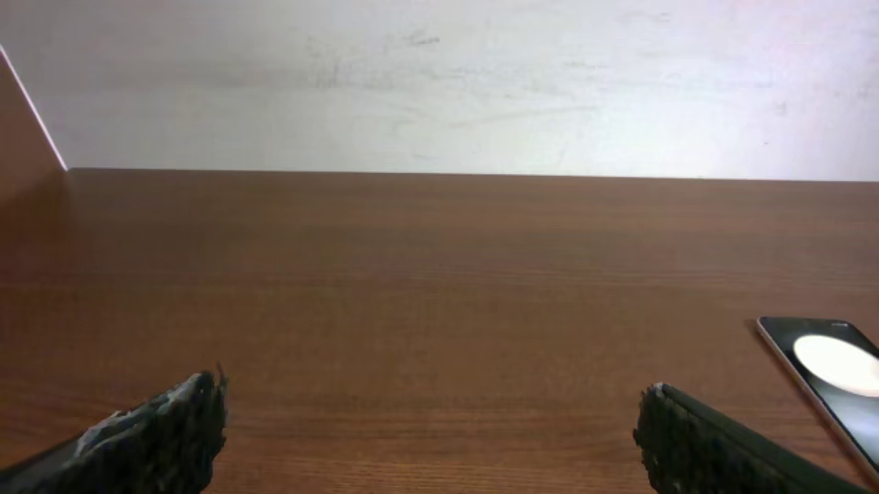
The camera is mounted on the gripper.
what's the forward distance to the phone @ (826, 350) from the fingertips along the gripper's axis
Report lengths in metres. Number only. 0.187
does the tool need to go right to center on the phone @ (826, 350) yes
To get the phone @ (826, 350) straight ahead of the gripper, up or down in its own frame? down
